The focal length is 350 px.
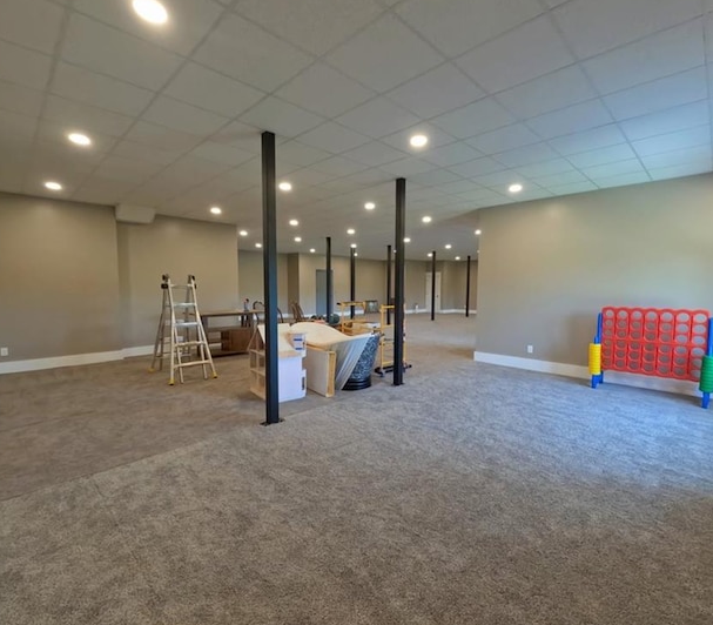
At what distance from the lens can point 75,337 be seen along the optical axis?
6.41 meters

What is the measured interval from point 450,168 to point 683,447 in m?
3.75

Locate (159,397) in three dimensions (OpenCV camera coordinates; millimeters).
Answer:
(-2554, 1106, 4596)

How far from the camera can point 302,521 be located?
7.02 ft

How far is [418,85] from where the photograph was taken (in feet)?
8.61

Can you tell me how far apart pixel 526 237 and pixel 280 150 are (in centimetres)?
448

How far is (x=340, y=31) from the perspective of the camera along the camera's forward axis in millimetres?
2091

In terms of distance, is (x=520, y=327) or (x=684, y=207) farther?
(x=520, y=327)

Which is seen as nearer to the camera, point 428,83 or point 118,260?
point 428,83

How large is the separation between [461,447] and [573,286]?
3.99m

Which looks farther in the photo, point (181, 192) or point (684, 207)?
point (181, 192)

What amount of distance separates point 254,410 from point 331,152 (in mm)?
3076

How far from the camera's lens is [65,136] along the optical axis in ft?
11.8

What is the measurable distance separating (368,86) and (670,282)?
4.95 m

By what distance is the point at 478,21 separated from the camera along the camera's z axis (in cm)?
200

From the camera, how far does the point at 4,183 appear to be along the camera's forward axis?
5232 mm

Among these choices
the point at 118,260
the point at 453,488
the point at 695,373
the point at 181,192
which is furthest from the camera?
the point at 118,260

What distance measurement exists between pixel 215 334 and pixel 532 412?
22.1ft

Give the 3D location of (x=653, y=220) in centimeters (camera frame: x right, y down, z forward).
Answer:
(419, -130, 487)

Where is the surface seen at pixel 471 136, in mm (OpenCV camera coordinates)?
(1151, -1750, 3487)

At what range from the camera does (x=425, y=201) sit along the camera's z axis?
20.0 feet

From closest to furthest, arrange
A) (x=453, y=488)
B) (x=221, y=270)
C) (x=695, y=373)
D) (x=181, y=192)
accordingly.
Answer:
(x=453, y=488) → (x=695, y=373) → (x=181, y=192) → (x=221, y=270)

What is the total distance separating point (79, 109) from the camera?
3.06 metres
